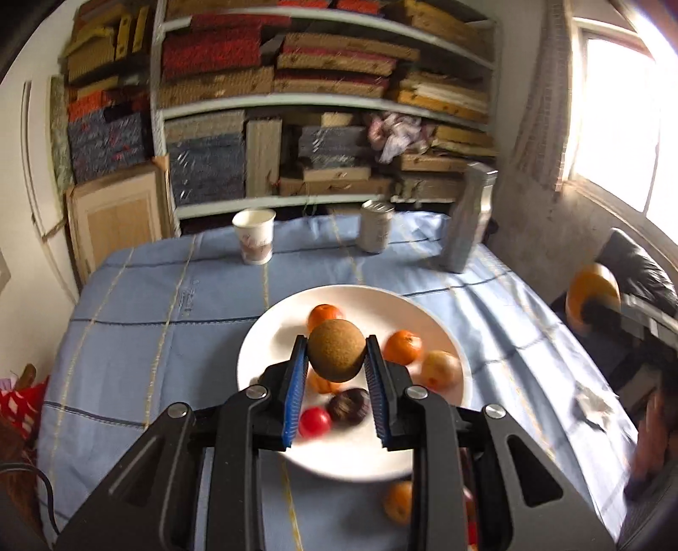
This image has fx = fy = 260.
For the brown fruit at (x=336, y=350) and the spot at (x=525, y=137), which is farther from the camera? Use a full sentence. When the brown fruit at (x=336, y=350) and the spot at (x=525, y=137) are compared by camera distance, the farther is the spot at (x=525, y=137).
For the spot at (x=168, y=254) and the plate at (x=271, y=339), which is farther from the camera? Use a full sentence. When the spot at (x=168, y=254) and the plate at (x=271, y=339) are compared by camera distance, the farther is the spot at (x=168, y=254).
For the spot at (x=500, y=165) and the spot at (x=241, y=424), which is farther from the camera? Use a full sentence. When the spot at (x=500, y=165) and the spot at (x=241, y=424) are compared by camera distance, the farther is the spot at (x=500, y=165).
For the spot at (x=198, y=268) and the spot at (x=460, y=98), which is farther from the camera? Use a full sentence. When the spot at (x=198, y=268) and the spot at (x=460, y=98) are compared by camera distance, the farther is the spot at (x=460, y=98).
